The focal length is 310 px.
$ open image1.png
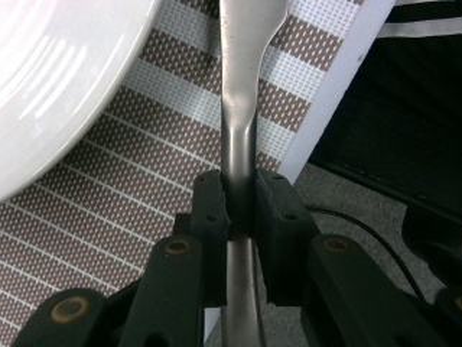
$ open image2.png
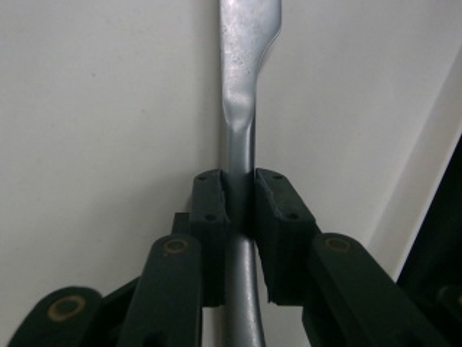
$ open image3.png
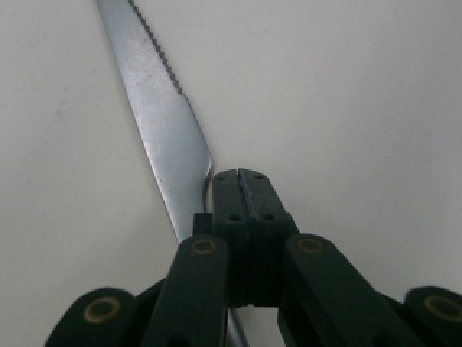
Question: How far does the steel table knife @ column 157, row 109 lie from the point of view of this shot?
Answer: 4.5 inches

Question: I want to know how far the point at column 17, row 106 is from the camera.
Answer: 4.2 inches

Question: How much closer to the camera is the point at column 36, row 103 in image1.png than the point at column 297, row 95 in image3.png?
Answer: 1.5 inches

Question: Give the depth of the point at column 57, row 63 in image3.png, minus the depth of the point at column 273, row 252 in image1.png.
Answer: 1.4 inches

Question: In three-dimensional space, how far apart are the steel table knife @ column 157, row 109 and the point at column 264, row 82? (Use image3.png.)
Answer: 1.7 inches

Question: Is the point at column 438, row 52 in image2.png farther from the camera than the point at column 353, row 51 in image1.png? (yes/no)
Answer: Yes

